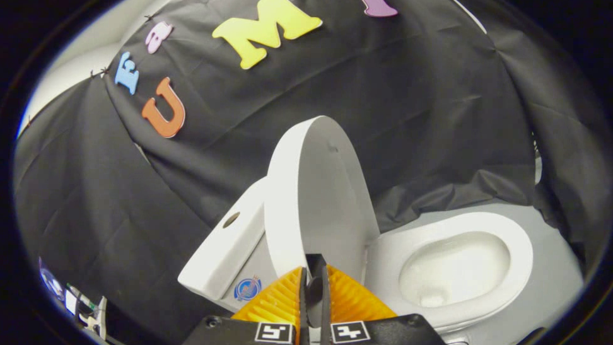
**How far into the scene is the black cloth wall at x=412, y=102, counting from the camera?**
It's about 779 mm away.

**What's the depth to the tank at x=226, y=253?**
Depth: 266 mm.

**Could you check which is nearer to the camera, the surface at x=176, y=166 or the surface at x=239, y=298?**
The surface at x=239, y=298 is closest.

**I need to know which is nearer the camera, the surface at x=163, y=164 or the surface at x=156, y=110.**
It's the surface at x=156, y=110.

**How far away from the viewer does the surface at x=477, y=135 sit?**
Around 704 mm.

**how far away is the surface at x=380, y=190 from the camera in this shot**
It's 1048 mm away.

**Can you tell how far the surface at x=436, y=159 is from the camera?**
Around 901 mm.

